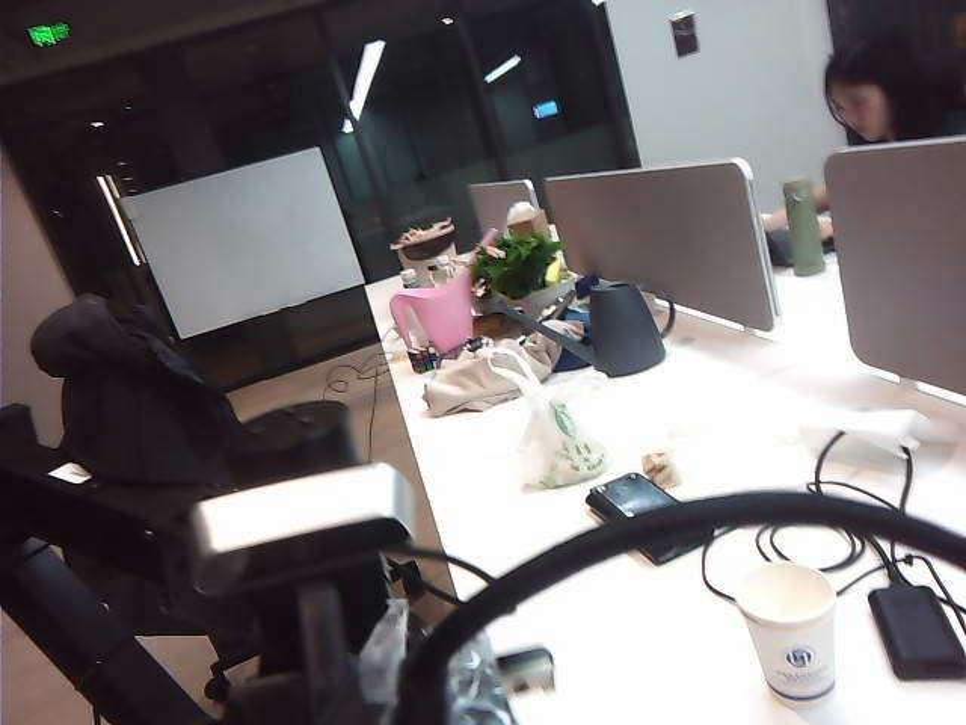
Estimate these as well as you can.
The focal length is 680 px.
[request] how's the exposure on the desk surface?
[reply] It's overexposed, with much of the white surface blown out.
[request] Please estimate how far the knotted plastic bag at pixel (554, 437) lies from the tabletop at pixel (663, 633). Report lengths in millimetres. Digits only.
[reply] 377
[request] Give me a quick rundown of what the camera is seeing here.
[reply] It's a tilted view of an office with a long white desk holding monitors, watering cans, a plant, a plastic bag, a paper cup and some cables. Someone with dark hair is sitting behind the monitors on the right, and there's a whiteboard in front of dark glass at the back. Black robot or gripper hardware and a thick black cable block part of the foreground.
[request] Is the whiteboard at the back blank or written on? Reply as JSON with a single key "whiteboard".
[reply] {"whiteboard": "blank"}
